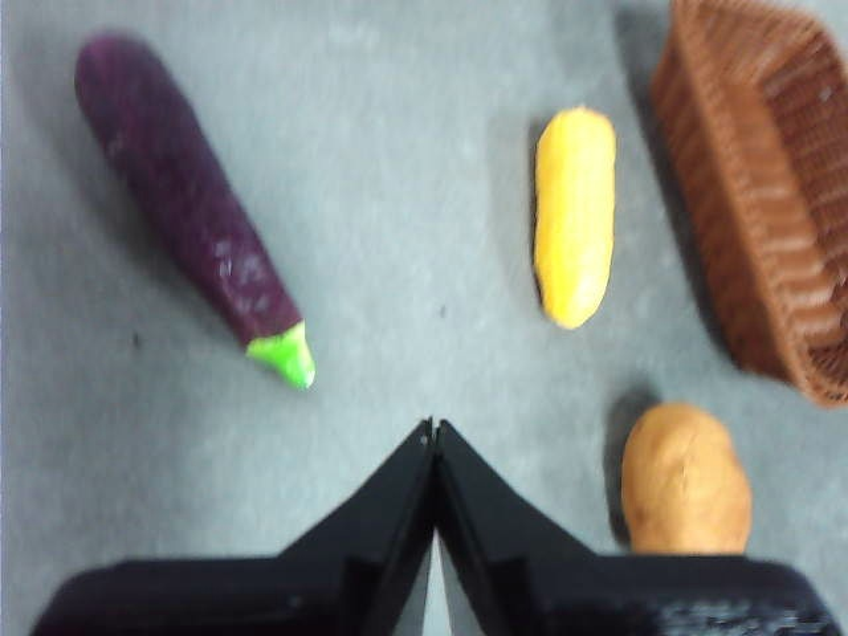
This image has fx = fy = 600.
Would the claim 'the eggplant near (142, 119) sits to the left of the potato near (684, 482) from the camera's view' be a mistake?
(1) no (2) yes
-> (1)
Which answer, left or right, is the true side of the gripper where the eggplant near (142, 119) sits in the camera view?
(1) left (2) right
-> (1)
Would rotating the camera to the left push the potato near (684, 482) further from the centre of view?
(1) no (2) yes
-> (2)
